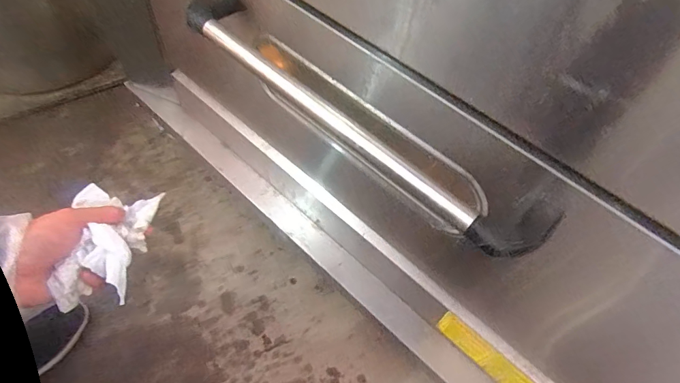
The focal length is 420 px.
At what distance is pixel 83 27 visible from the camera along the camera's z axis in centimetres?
114.3

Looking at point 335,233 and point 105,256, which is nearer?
point 105,256

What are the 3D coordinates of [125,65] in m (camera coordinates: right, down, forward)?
(-0.628, -0.370, 1.240)

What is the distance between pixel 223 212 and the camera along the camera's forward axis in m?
1.04

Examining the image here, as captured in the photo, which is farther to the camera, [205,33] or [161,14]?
[161,14]

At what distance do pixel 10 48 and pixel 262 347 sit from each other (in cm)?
104.8

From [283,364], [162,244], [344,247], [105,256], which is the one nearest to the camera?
[105,256]

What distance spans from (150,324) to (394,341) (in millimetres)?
504

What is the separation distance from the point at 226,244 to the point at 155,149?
0.37m

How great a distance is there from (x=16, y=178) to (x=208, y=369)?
706 mm

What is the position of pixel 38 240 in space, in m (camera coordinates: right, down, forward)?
(-0.280, 0.045, 0.393)

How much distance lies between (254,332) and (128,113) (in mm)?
731

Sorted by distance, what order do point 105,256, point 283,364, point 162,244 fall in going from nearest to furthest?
point 105,256
point 283,364
point 162,244

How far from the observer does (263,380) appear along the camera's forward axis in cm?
82.2

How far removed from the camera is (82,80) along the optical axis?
1.22 m

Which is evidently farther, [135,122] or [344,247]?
[135,122]

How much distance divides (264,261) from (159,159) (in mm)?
425

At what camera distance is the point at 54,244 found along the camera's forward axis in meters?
0.40

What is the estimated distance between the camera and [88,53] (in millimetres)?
1198

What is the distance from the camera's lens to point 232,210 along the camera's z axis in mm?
1045

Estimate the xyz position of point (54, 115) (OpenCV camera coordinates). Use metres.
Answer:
(-0.799, -0.212, 1.184)

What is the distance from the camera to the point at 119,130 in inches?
46.13

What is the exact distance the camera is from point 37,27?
3.691 ft
